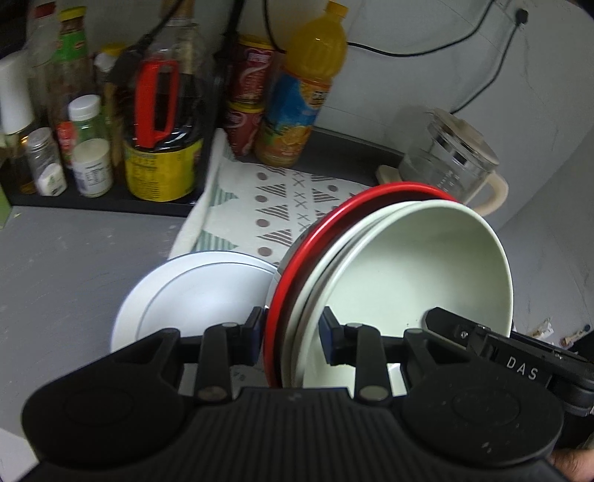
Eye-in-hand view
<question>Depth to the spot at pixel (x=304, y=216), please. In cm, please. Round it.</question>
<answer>It's about 42 cm away.</answer>
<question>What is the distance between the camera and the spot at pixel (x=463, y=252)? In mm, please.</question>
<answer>It's 169 mm away.</answer>
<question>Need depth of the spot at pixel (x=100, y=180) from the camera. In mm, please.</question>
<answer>About 293 mm.</answer>
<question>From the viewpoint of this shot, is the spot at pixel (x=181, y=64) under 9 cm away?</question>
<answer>nope</answer>
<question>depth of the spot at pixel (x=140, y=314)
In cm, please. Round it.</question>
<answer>Its depth is about 22 cm.</answer>
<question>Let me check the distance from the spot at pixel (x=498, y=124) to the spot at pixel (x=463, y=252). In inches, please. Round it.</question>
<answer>25 in</answer>
